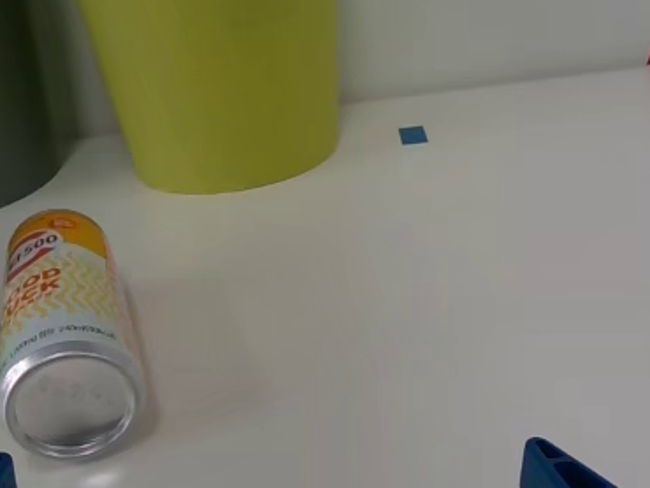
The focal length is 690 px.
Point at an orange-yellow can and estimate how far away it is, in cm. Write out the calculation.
Location: (69, 357)
Opposite edges: (2, 334), (132, 334)
Size in pixels = 132 - 2 = 130 px
Physical size ≈ 4.8 cm
Depth = focal length * physical size / size in pixels = 690 * 4.8 / 130 = 25.5 cm
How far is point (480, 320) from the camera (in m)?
0.303
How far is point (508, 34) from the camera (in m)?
0.589
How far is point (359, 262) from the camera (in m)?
0.364
